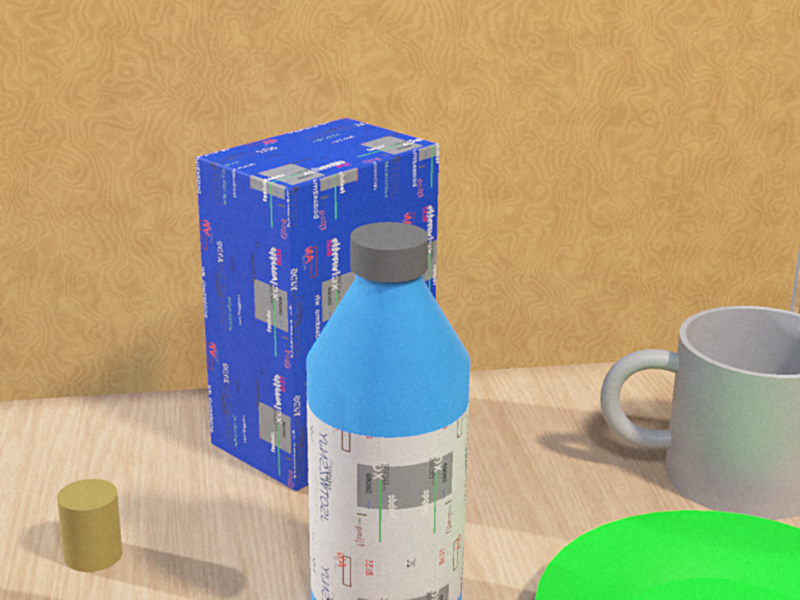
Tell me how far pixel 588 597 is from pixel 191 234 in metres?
0.409

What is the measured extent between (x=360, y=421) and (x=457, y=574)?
0.093m

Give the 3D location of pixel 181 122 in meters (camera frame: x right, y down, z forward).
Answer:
(-0.139, -0.113, 0.834)

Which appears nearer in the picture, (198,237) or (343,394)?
(343,394)

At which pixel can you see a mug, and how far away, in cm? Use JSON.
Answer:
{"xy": [726, 410], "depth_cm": 62.5}

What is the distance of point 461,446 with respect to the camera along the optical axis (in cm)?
52.5

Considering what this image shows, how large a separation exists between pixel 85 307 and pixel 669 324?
41.2cm

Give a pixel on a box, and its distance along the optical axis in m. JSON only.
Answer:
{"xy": [293, 268], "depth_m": 0.611}

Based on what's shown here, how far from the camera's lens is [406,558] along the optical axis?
0.525 meters

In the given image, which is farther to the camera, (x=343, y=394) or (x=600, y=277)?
(x=600, y=277)

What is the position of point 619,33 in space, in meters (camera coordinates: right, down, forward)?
(0.143, -0.174, 0.858)

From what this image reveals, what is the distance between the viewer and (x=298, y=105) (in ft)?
2.763

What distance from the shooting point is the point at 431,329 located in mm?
505

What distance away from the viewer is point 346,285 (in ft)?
2.105

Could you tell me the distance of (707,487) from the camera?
64.6 centimetres

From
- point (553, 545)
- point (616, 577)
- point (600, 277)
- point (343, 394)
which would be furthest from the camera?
point (600, 277)

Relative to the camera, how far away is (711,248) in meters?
0.932

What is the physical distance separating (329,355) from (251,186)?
0.136 m

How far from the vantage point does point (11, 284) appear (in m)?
0.859
